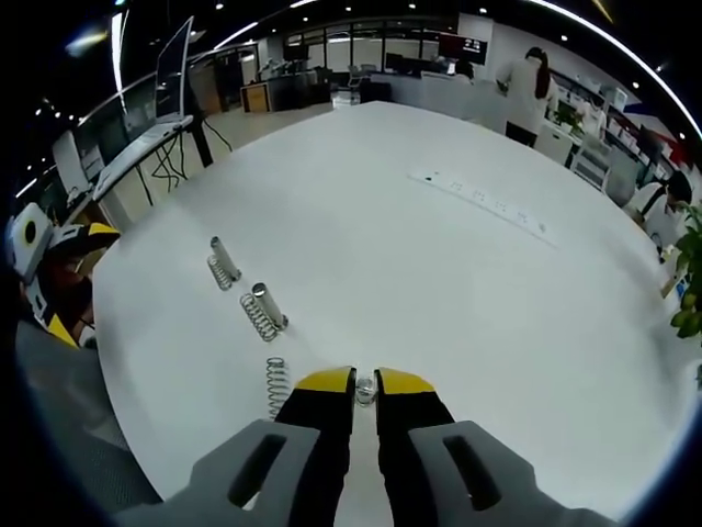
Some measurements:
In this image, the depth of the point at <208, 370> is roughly 17.1 cm.
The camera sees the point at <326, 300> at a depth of 22.4 cm.
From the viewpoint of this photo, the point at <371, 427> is 15.0 cm away.
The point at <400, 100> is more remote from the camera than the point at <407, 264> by 327.4 cm.
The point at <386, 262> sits 25.3 cm from the camera.
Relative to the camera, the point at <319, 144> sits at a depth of 47.9 cm.
